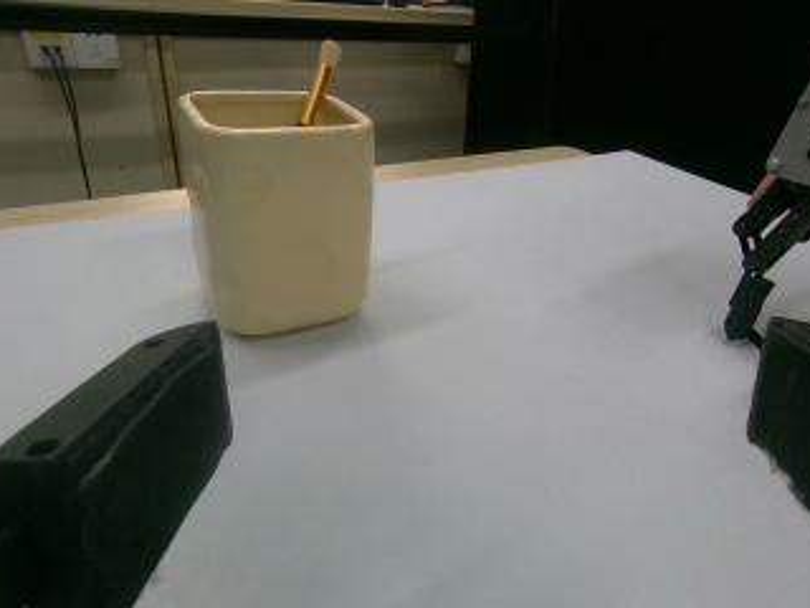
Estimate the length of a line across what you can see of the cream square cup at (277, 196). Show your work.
Physical size ≈ 13.4 cm
Opposite edges: (277, 92), (277, 333)
Size in pixels = 333 - 92 = 241 px
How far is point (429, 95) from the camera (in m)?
1.834
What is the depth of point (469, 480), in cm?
22.4
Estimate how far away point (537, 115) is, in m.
1.540
